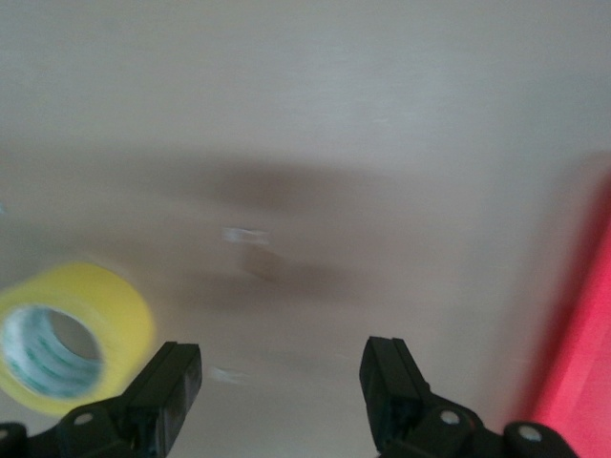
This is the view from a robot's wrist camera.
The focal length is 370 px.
Prompt: In this image, is pixel (198, 156) over 20 centimetres away from the camera?
Response: Yes

Prompt: Tell me the distance from the viewpoint to the tape at (69, 336). [cm] No need to be exact. Tell me briefly.
Response: Somewhere near 32 centimetres.

Prompt: nearer the camera? pixel (442, 370) or pixel (529, 178)
Tell me briefly.
Response: Going with pixel (529, 178).

Prompt: Of pixel (587, 40) and pixel (15, 436), which one is farther from the camera? Tell me briefly.
Response: My answer is pixel (587, 40).

Prompt: camera distance: pixel (466, 436) less than pixel (579, 130)?
Response: Yes

Prompt: how far apart pixel (15, 436) and the tape at (69, 336)
[cm] No need to be exact. Tell me briefly.
Response: They're about 26 centimetres apart.

Prompt: What distance is there between pixel (529, 178) and pixel (579, 130) in cm? No need to be exact. Tell me briefly.
Response: Close to 5 centimetres.

